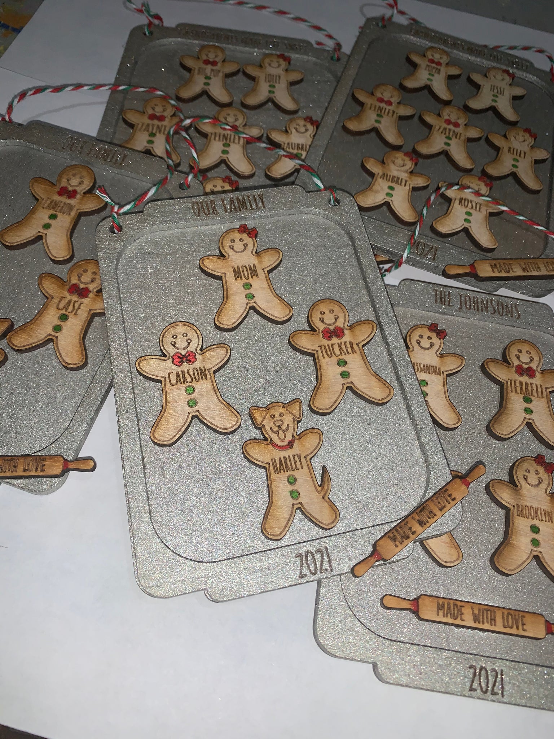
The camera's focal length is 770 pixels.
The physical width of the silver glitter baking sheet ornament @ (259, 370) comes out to 8 cm.
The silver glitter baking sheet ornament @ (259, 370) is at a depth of 22 cm.
